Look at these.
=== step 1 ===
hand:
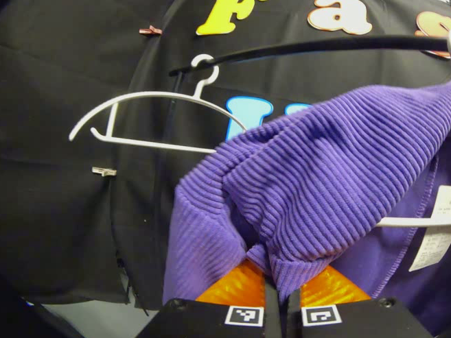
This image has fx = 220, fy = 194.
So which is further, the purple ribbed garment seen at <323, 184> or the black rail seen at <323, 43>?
black rail

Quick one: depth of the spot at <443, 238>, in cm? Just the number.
11.0

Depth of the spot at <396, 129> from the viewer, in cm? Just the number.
7.7

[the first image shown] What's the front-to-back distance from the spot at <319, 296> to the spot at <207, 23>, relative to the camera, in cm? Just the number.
69.4

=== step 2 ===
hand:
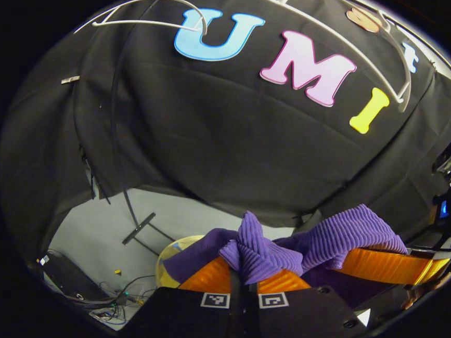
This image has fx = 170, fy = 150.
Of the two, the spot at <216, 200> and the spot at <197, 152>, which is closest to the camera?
spot at <197, 152>

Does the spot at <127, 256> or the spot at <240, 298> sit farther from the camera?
spot at <127, 256>

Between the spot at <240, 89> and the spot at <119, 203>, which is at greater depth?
spot at <119, 203>

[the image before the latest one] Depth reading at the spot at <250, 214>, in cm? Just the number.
11.2

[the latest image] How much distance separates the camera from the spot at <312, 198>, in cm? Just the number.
97.4

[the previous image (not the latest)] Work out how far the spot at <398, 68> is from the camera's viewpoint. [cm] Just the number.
45.5

